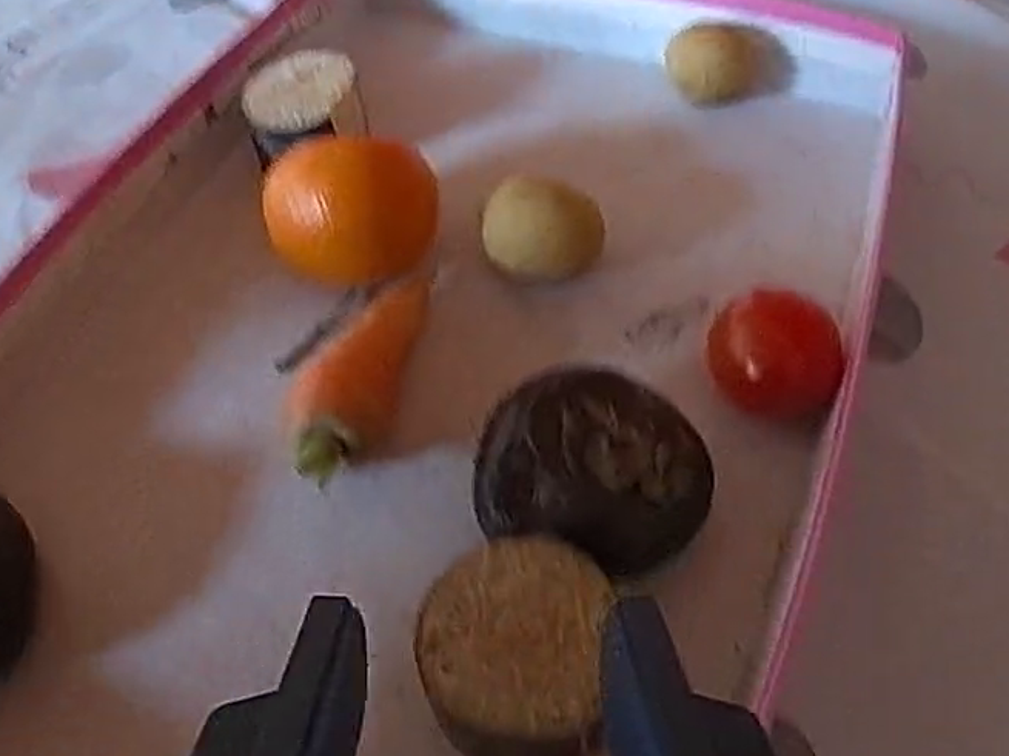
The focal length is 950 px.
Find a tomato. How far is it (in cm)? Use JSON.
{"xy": [775, 348], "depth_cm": 18.5}
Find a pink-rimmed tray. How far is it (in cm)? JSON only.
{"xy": [863, 282], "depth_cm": 19.1}
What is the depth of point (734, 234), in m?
0.235
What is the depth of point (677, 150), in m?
0.258
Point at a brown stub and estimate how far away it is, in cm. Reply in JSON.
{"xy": [513, 653], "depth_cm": 14.6}
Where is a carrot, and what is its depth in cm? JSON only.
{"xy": [367, 365], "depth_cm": 19.8}
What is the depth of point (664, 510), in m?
0.168
